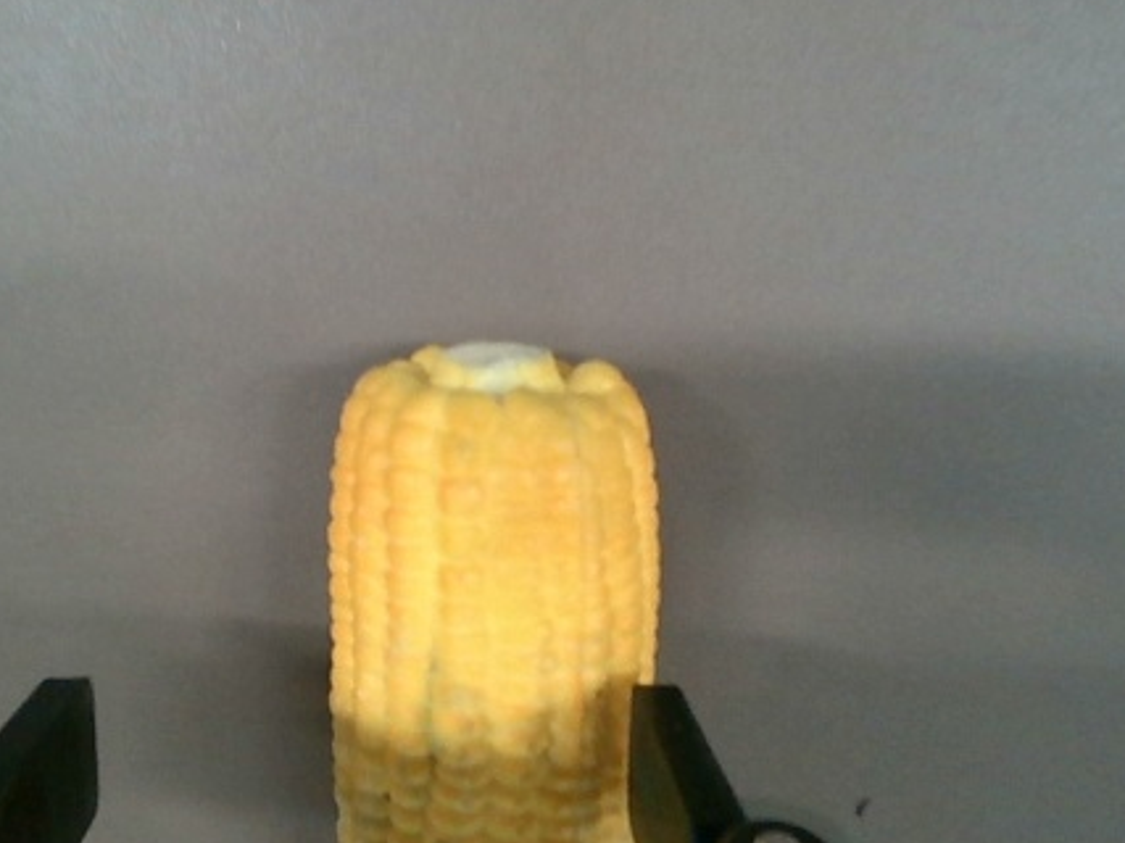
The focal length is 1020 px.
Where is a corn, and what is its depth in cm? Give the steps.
Position in the image: (493, 533)
Endpoints: (333, 658), (652, 658)
Span in the image = 652 − 333 = 319 px
Real span ≈ 4.8 cm
Distance = focal length × real span / span in the image = 1020 × 4.8 / 319 = 15.3 cm
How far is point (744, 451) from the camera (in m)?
0.18
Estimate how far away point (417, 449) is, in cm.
14.5
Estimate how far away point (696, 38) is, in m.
0.17
